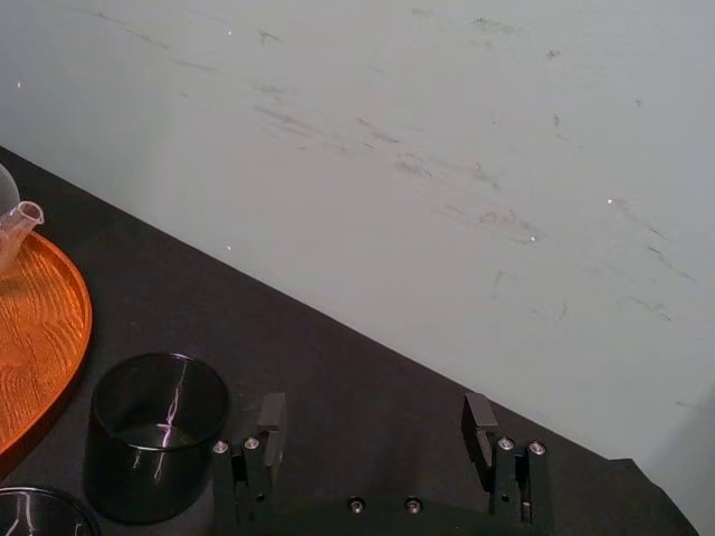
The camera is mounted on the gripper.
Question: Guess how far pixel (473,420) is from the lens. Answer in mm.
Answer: About 163 millimetres from the camera.

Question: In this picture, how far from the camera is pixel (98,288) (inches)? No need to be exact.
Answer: 15 inches from the camera.

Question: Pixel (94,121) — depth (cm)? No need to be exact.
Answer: Close to 47 centimetres.

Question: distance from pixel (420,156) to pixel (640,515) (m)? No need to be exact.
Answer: About 0.37 metres apart.

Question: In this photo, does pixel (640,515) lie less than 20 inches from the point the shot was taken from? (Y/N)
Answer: Y

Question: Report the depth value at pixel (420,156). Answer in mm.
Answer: 392 millimetres, roughly.

